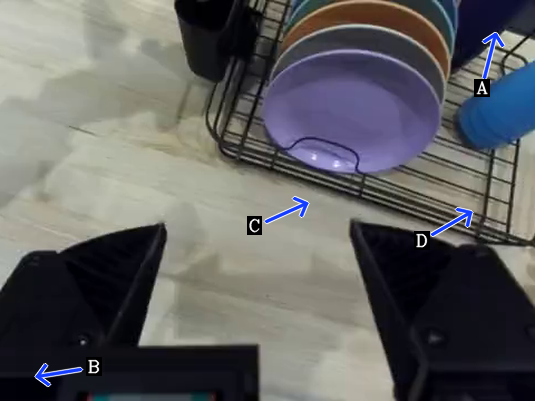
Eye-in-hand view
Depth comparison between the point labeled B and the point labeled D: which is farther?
point labeled D

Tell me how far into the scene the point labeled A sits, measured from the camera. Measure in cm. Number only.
45.8

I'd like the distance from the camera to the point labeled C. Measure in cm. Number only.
48.3

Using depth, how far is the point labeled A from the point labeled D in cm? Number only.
20.7

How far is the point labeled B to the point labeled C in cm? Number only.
39.7

